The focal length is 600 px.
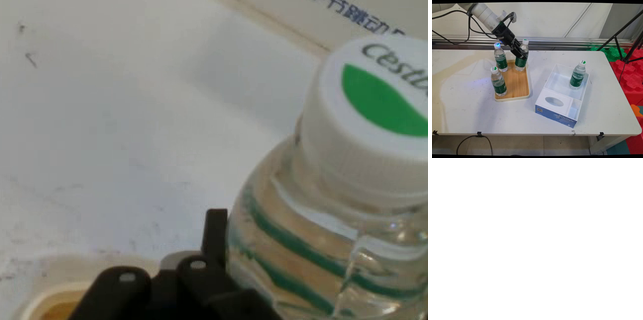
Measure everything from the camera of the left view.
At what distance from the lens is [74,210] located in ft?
1.036

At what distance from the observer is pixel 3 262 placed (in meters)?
0.300

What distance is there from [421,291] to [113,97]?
9.21 inches

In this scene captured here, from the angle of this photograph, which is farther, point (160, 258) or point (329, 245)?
point (160, 258)

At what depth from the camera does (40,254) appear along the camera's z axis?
0.305 meters

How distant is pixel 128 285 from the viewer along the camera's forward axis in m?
0.128

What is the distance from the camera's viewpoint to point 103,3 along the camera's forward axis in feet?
1.185

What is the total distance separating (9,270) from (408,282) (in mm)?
216

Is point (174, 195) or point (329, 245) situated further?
point (174, 195)

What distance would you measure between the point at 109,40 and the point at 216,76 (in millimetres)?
68

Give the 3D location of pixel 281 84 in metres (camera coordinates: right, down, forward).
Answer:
(0.042, -0.047, 0.368)

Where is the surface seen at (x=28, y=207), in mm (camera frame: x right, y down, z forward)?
(-97, 25, 311)

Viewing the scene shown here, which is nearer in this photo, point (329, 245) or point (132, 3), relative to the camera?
point (329, 245)

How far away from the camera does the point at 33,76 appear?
0.336 metres

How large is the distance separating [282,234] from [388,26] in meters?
0.234

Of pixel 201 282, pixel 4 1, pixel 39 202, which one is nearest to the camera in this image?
pixel 201 282

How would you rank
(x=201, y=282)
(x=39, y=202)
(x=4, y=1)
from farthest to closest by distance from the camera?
(x=4, y=1)
(x=39, y=202)
(x=201, y=282)

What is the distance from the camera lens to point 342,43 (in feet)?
1.215

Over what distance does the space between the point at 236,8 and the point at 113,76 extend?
94 mm

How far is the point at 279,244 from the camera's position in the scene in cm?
14.7

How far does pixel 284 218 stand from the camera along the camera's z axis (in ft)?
0.474

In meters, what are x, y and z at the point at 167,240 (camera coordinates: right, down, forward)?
(-0.025, 0.043, 0.321)

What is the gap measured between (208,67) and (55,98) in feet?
0.304
